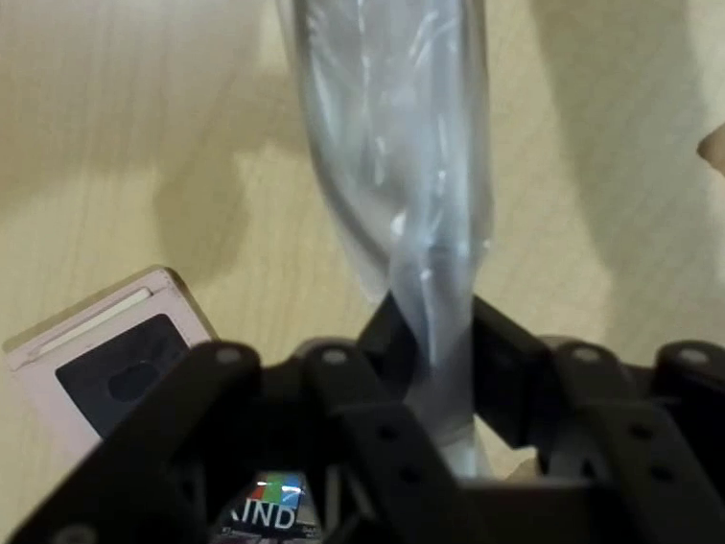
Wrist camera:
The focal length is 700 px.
How much distance separates the camera from the spot at (605, 484)? Measure in mm.
roughly 91 mm
quick check: the spot at (583, 264) or the wrapped plastic spoon seen at (394, 114) closer to cam?
the wrapped plastic spoon seen at (394, 114)
Find the depth of the spot at (695, 300). Measure in mm.
roughly 305 mm
Estimate the camera's range to the spot at (288, 191). Measure in mm.
roughly 317 mm
